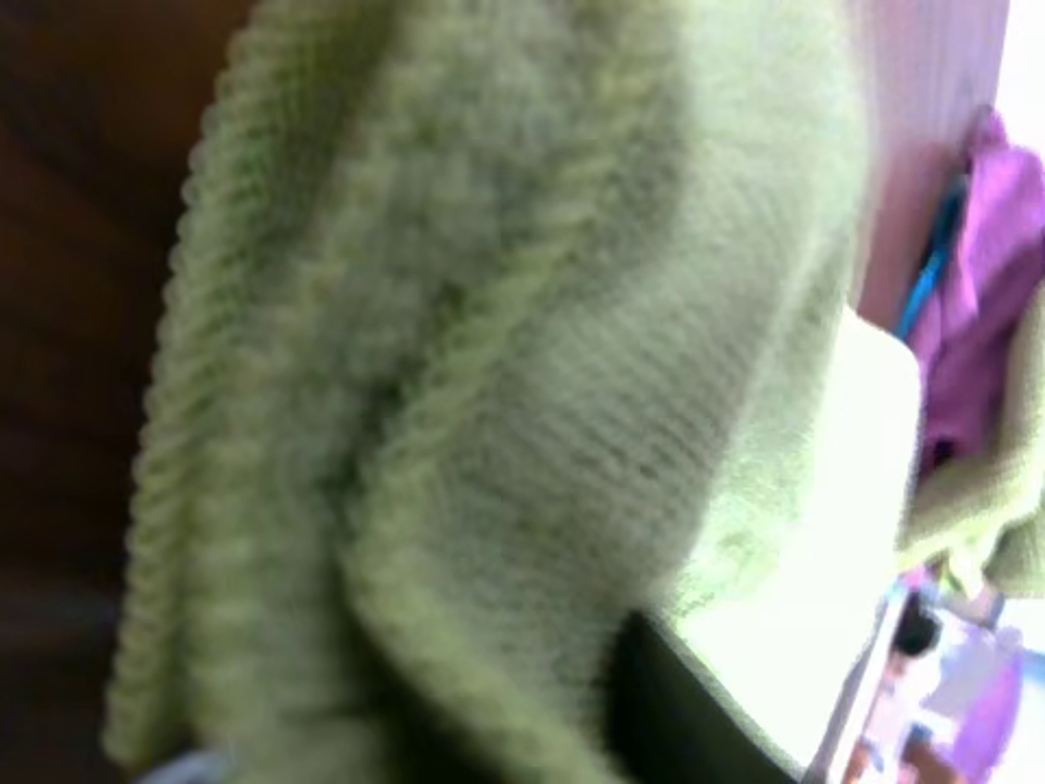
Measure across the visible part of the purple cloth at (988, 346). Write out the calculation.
Actual size ≈ 14.8 cm
Opposite edges: (954, 454), (1044, 174)
Apparent size = √((1044 - 954)² + (454 - 174)²) = 294 px
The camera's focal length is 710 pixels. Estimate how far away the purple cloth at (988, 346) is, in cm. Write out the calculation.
Depth = focal length · actual size / apparent size = 710 · 14.8 / 294 = 35.7 cm
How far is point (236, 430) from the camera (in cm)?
5.9
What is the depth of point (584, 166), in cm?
6.3
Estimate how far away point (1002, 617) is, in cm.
104.6
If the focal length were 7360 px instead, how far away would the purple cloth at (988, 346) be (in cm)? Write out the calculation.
Depth = focal length · actual size / apparent size = 7360 · 14.8 / 294 = 370.5 cm
